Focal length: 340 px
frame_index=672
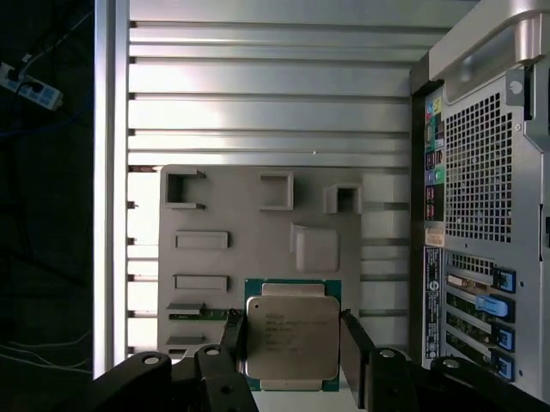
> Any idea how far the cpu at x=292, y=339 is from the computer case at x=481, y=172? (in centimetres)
21.5
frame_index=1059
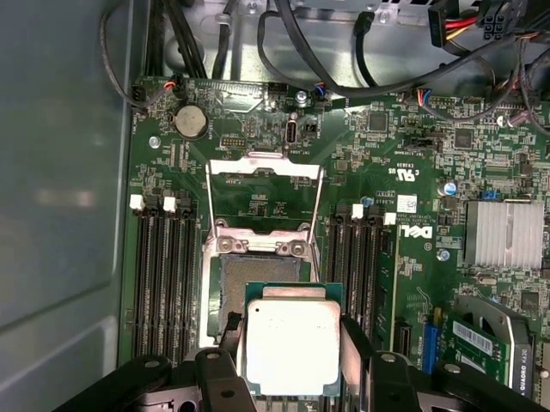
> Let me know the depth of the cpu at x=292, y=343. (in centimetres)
14.9
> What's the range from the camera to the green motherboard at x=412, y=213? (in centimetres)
22.7
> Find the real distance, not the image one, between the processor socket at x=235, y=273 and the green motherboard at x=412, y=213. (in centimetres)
12.4
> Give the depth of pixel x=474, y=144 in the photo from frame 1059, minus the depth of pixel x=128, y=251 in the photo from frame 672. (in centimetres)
-14.2
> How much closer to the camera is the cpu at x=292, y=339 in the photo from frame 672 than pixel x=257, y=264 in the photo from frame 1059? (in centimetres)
7.1
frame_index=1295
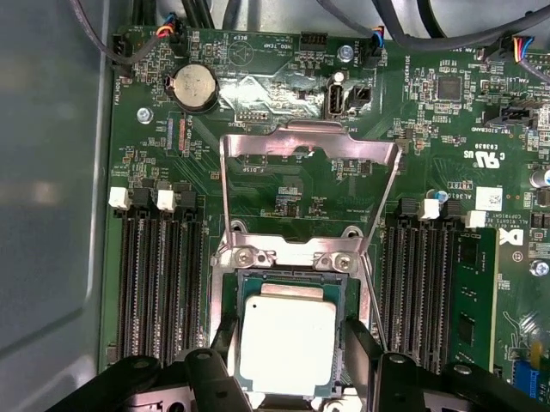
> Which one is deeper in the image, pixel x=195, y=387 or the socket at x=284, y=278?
socket at x=284, y=278
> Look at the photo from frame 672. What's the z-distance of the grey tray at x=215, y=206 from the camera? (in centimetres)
36.3
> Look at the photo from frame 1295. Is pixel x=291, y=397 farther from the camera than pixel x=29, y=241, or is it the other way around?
pixel x=291, y=397
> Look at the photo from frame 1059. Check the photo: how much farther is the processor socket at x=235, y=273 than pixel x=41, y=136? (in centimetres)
8.4
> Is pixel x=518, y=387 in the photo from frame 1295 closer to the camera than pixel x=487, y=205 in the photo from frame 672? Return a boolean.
True
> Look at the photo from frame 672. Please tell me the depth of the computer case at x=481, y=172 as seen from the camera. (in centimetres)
26.8
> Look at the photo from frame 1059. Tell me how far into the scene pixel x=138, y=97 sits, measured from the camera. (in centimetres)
21.8
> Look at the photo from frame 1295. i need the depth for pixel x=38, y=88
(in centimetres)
11.6
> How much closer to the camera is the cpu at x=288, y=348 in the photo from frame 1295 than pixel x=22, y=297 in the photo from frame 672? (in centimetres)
102.6
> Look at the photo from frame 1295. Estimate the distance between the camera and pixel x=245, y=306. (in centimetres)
15.7
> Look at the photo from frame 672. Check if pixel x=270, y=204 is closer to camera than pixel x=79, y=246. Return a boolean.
True
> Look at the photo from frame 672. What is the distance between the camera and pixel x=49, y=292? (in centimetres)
118.2
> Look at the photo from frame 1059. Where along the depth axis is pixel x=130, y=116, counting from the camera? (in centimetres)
22.3
